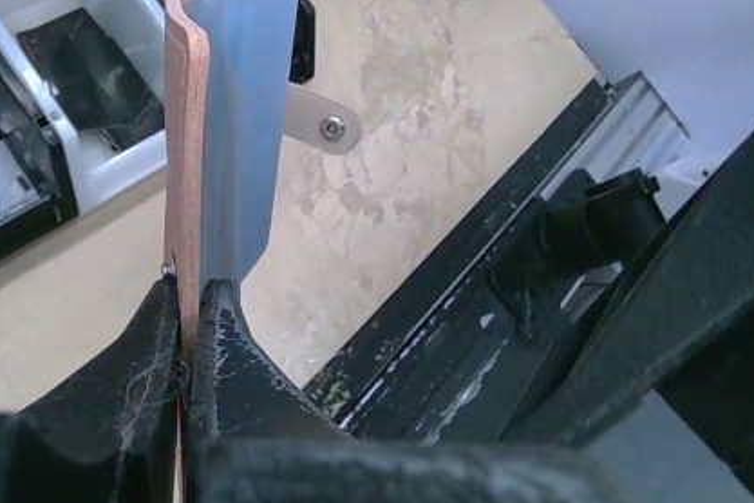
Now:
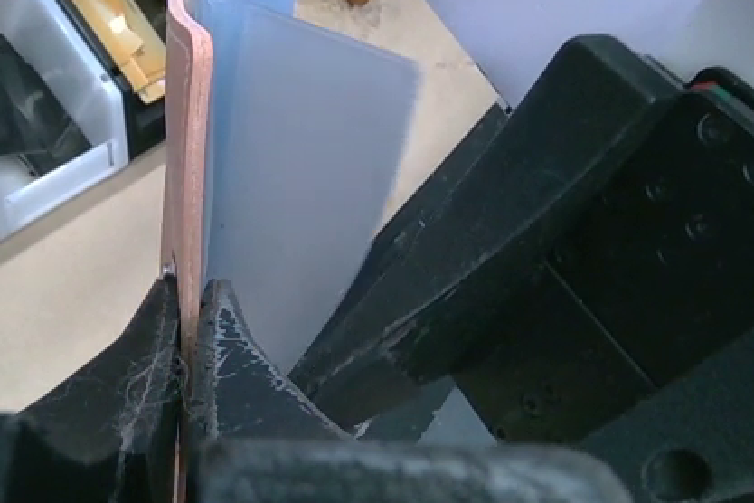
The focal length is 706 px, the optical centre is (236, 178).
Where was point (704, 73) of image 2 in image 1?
moved
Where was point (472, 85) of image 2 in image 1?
[569, 60]
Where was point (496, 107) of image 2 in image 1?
[594, 83]
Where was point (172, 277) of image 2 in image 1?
on the gripper
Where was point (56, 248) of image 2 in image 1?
[138, 224]
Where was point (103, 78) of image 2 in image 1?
hidden
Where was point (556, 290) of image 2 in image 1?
moved
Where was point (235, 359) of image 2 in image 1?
on the gripper
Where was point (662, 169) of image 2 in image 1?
moved
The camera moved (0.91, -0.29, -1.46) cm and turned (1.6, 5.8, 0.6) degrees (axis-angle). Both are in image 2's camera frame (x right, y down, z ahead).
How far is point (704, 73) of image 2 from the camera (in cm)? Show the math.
In image 1: it moved, so can't triangulate
Depth by eye ~ 13.6 cm
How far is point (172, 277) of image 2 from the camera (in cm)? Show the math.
In image 1: it moves with the camera, so can't triangulate
Depth by eye ~ 13.8 cm
